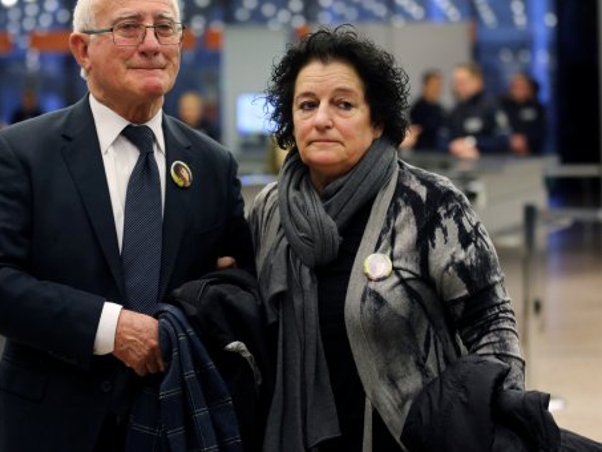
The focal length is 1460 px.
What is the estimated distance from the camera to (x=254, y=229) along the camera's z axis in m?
3.12

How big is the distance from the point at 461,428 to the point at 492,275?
327 mm

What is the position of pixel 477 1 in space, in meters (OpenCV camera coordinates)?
(2.91, -3.68, 24.14)

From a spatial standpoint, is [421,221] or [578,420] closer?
[421,221]

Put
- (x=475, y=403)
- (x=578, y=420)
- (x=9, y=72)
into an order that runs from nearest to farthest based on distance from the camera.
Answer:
(x=475, y=403), (x=578, y=420), (x=9, y=72)

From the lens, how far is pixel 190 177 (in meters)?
3.02

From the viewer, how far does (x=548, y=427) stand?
2.76m

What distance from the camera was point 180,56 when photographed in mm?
3026

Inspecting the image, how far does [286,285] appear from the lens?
113 inches

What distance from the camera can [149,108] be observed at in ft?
9.77

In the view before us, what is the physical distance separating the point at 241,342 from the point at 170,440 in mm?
232

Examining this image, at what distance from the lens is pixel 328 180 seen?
2.97 m

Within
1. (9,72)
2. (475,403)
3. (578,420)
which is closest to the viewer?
(475,403)

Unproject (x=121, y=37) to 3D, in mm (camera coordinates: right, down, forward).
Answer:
(-356, -373, 2893)

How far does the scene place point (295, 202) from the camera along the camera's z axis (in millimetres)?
2907

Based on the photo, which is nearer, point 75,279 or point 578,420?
point 75,279

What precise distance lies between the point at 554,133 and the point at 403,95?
874 inches

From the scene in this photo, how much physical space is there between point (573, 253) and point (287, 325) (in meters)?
12.9

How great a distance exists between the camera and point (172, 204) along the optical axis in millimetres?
2950

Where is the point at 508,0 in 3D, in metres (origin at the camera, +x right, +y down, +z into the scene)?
(3.45, -3.75, 24.43)

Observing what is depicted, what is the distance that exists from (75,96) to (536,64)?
762 centimetres

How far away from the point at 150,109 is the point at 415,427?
2.74 ft

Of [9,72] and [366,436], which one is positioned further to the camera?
[9,72]
